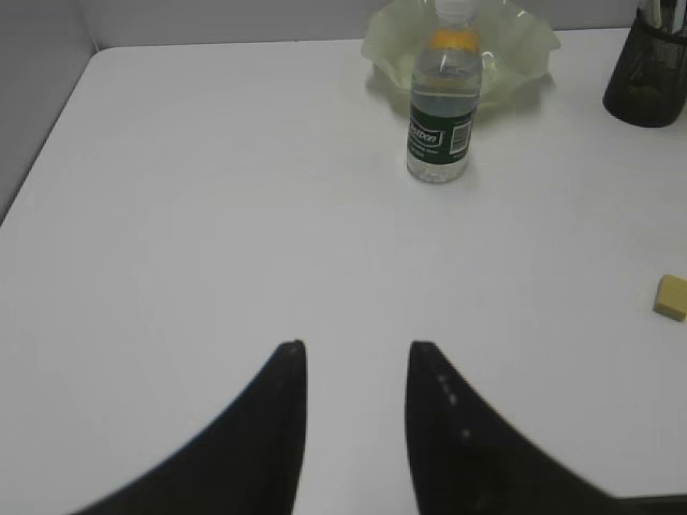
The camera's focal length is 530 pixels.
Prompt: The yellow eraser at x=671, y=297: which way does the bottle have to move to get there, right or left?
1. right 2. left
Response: 1.

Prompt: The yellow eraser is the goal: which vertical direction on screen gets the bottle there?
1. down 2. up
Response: 1.

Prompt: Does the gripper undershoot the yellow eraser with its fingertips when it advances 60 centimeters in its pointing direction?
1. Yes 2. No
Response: 2.

